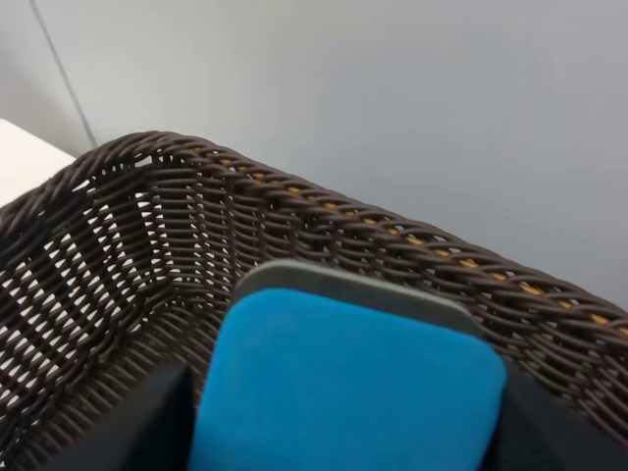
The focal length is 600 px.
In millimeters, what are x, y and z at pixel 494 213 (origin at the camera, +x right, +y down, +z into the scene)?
(79, -11, 268)

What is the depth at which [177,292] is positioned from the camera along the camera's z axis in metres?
0.32

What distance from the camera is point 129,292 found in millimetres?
303

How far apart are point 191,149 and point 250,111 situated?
5.5cm

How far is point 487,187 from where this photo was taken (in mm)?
261

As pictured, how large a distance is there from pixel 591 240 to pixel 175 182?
0.19 m

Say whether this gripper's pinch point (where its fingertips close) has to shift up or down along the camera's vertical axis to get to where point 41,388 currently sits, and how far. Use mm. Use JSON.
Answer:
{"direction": "down", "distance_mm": 39}

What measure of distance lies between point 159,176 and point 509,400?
22.5cm

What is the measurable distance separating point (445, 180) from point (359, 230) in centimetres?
6.4

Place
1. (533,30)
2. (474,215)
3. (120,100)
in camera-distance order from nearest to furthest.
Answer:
1. (533,30)
2. (474,215)
3. (120,100)

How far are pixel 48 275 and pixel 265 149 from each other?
130mm

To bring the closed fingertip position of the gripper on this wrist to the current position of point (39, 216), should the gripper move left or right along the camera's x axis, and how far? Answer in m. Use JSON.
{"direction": "left", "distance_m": 0.122}

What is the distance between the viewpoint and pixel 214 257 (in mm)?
299

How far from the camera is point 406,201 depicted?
295mm

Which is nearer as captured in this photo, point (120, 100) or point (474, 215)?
point (474, 215)

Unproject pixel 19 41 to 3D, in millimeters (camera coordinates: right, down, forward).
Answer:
(-205, -136, 417)

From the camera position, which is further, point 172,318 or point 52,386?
point 172,318

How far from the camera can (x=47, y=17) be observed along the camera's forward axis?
1.243 ft

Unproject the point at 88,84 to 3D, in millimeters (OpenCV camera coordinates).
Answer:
(-151, -102, 400)

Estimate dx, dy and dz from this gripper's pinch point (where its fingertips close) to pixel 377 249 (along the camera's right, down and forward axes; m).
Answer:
(0.021, -0.025, 0.110)

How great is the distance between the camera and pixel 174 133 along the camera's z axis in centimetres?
28.6

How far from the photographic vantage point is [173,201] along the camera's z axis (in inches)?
11.41

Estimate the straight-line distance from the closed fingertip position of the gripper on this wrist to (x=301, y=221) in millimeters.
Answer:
133

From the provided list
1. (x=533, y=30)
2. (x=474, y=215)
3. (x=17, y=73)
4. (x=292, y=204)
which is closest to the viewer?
(x=533, y=30)

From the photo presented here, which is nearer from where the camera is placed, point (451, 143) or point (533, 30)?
point (533, 30)

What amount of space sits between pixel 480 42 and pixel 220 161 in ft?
0.40

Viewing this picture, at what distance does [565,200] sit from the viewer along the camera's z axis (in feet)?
0.80
